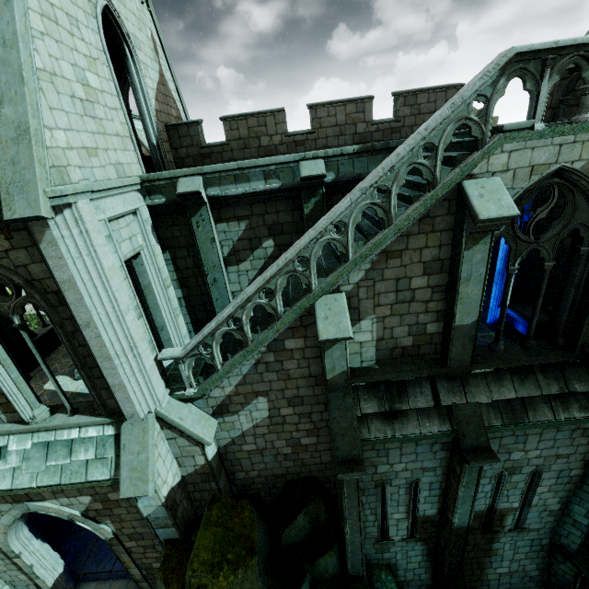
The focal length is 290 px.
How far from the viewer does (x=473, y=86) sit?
5152 millimetres

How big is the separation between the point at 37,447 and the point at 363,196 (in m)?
10.1

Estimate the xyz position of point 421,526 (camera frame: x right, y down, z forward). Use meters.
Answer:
(4.13, 7.52, 9.53)

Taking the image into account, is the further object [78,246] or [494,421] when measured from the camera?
[494,421]

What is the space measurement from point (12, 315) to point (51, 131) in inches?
156

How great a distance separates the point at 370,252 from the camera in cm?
643

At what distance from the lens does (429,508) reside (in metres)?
9.09

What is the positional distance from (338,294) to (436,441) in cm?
485

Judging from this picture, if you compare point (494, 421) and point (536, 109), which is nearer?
point (536, 109)

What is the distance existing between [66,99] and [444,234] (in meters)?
8.42

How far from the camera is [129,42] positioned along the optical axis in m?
8.88

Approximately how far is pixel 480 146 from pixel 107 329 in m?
8.45

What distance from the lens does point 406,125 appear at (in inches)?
430

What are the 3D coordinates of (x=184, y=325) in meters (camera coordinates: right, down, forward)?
(-3.70, 1.04, 9.90)

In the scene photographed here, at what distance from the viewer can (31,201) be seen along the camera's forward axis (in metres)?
4.88

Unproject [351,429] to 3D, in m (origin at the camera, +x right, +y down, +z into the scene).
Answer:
(1.44, 3.42, 7.47)

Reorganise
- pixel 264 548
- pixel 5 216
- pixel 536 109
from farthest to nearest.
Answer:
1. pixel 264 548
2. pixel 536 109
3. pixel 5 216

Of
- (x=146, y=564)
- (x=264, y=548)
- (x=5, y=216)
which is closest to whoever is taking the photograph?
(x=5, y=216)

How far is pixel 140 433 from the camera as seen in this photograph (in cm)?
725

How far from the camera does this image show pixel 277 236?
898 cm

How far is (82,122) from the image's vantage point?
6.41m

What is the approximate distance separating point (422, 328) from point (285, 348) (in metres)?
3.55

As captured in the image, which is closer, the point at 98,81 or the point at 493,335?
the point at 98,81
